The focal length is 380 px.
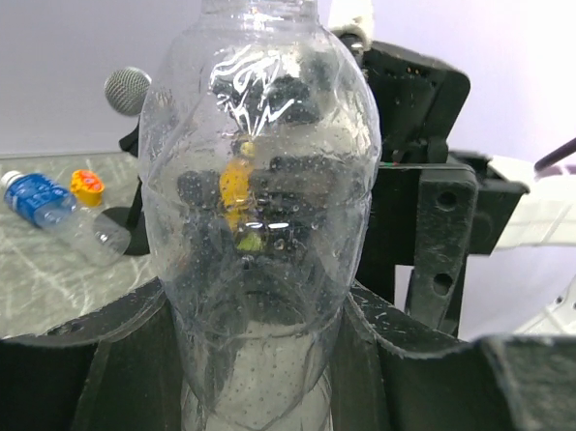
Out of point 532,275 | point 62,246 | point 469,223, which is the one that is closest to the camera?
point 469,223

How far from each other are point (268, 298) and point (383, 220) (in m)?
0.112

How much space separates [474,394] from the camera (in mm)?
37

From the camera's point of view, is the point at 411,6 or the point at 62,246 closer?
the point at 62,246

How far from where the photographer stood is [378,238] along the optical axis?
0.180 metres

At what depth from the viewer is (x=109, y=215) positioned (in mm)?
608

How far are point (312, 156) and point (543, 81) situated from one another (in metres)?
0.710

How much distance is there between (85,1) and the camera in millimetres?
569

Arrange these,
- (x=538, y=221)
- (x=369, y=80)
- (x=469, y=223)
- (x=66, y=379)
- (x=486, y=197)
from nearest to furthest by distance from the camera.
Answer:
(x=66, y=379) → (x=469, y=223) → (x=369, y=80) → (x=486, y=197) → (x=538, y=221)

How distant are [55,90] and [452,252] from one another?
69.9 cm

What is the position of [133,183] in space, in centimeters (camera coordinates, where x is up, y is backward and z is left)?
(6.4, -73.9, 30.5)

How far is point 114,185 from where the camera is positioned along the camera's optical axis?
0.706 meters

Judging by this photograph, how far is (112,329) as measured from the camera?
7.6 cm

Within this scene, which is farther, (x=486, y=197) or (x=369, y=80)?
(x=486, y=197)

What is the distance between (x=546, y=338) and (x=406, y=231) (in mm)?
142

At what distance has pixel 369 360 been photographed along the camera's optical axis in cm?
6.3

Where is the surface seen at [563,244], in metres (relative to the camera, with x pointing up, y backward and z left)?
(-0.022, -0.296, -0.214)

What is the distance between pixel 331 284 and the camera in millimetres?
80

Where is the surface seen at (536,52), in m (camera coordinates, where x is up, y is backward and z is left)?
(0.261, -0.611, -0.398)

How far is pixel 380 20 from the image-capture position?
0.728 m

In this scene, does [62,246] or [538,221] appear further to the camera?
[62,246]

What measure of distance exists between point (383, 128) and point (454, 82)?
4.7 cm

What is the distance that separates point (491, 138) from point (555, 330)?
367 mm
